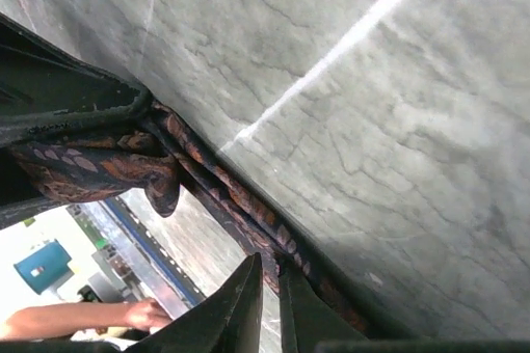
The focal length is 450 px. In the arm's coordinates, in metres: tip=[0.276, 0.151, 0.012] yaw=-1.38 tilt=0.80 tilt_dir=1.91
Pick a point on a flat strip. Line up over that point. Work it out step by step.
Flat strip: pixel (245, 207)
Spot straight below the gripper: (287, 252)
Offset right in the image ≈ -0.013 m
Offset up in the image ≈ 0.019 m
Image right, in the arm's axes = (cos(yaw), sin(yaw)) = (cos(-1.38), sin(-1.38)) = (0.190, -0.982)
Image up, in the arm's axes = (-sin(yaw), cos(yaw)) = (0.982, 0.190)
Move = offset right * image right + offset up * image up = -0.013 * (0.190, -0.982) + 0.019 * (0.982, 0.190) = (0.016, 0.016) m
Goal = tip + move = (0.276, 0.151) + (0.016, 0.016) = (0.292, 0.167) m
Distance to move = sqrt(0.016^2 + 0.016^2) = 0.023 m
Lined up before moving (within 0.02 m)? 0.023 >= 0.02, so no
